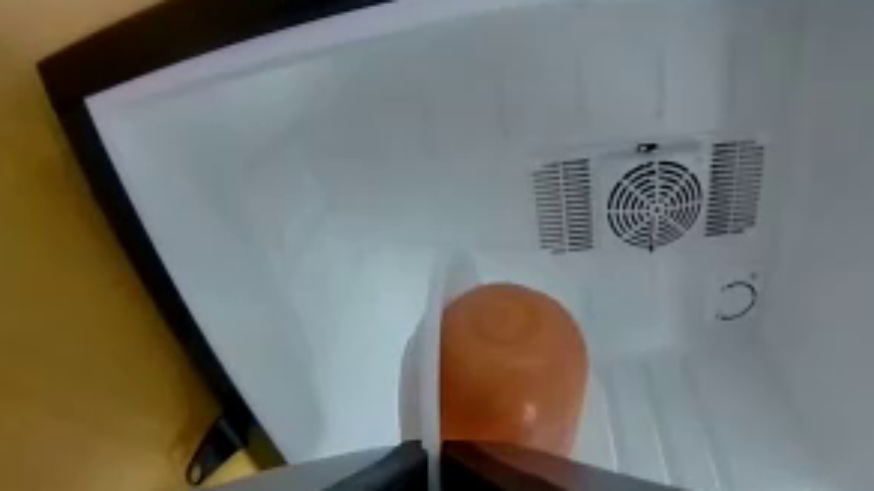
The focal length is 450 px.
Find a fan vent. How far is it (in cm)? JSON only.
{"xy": [648, 196], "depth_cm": 34.9}
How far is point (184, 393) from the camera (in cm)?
23.2
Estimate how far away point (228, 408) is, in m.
0.233
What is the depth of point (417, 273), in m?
0.420
